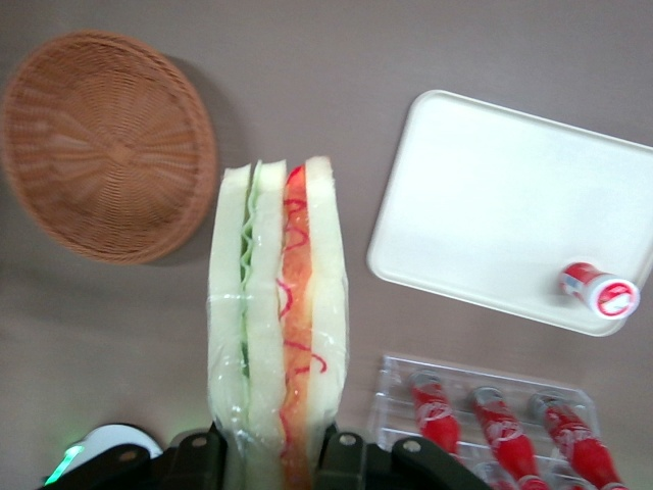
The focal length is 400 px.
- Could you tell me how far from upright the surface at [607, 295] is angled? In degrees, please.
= 77
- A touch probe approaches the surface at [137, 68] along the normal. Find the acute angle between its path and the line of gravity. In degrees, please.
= 41
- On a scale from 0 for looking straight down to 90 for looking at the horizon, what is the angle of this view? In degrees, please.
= 13
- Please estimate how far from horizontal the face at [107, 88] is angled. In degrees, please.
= 11
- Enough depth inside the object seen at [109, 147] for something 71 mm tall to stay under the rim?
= no
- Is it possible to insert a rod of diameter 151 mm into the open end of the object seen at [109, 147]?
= yes
